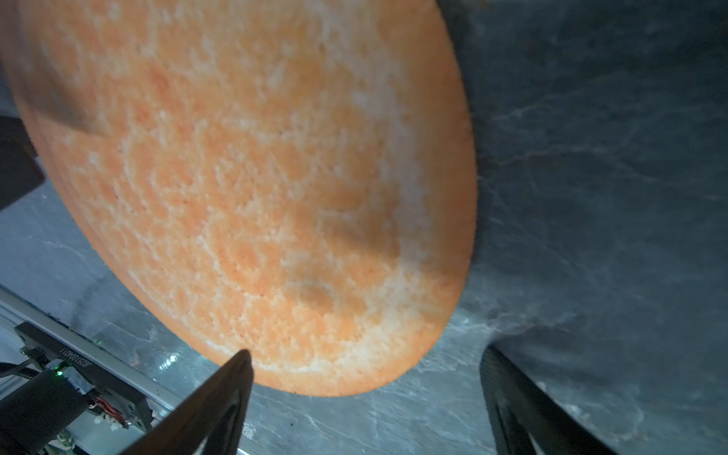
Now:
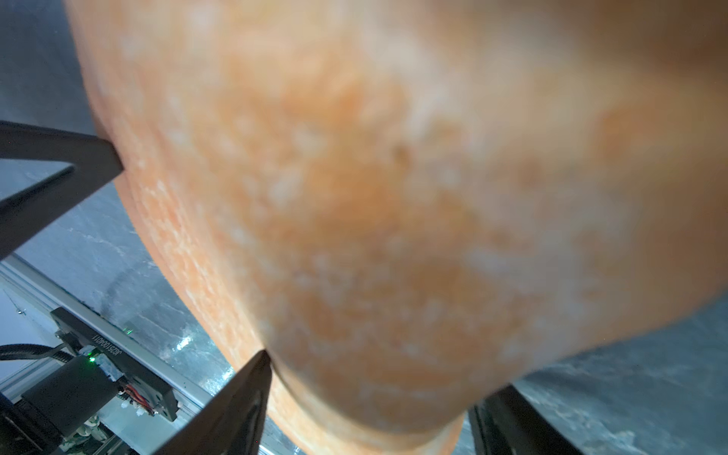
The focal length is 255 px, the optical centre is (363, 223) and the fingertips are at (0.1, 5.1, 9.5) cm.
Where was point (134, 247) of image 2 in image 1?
[93, 249]
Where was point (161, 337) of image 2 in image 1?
[129, 342]
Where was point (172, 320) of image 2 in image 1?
[137, 323]
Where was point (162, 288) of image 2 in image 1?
[122, 289]
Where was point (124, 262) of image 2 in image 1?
[85, 266]
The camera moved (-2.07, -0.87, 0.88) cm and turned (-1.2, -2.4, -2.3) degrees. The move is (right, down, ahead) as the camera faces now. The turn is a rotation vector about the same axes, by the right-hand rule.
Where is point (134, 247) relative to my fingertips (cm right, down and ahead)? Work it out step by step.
Match in image 1: (93, 249)
Lens distortion: small
Corrected for the turn = (93, 249) rotated by (1.2, 2.4, 2.3) degrees = (114, 232)
Shift in x = 114 - 134 = -20 px
Pixels from centre = 114 - 363 = -249 px
Depth = (focal length * move right - pixels from centre * move ahead) / shift = (255 * (-2.07) - (-249) * 0.88) / (-20) = (-527.85 - (-219.12)) / (-20) = -308.73 / (-20) = 15.4 cm
Right of the camera ~ -13.9 cm
Down from the camera ~ 1.3 cm
From the fingertips = (right, down, depth) - fingertips = (-13.9, 1.3, 15.4) - (0.1, 5.1, 9.5) = (-14.0, -3.8, 5.9) cm
Is that point where the fingertips would close? no
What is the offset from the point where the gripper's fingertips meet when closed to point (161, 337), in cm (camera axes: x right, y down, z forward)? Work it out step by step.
Match in image 1: (129, 342)
Lens distortion: small
Corrected for the turn = (129, 342) rotated by (1.2, 2.4, 2.3) degrees = (146, 323)
Shift in x = 146 - 161 = -15 px
Pixels from centre = 146 - 363 = -217 px
Depth = (focal length * move right - pixels from centre * move ahead) / shift = (255 * (-2.07) - (-217) * 0.88) / (-15) = (-527.85 - (-190.96)) / (-15) = -336.89 / (-15) = 22.5 cm
Right of the camera ~ -17.9 cm
Down from the camera ~ 9.4 cm
From the fingertips = (right, down, depth) - fingertips = (-17.9, 9.4, 22.5) - (0.1, 5.1, 9.5) = (-18.0, 4.3, 13.0) cm
Is that point where the fingertips would close? no
